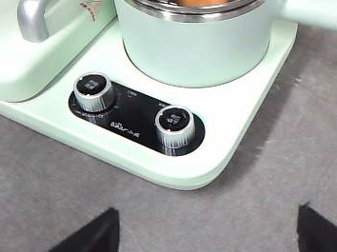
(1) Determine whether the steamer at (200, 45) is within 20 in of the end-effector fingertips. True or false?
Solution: true
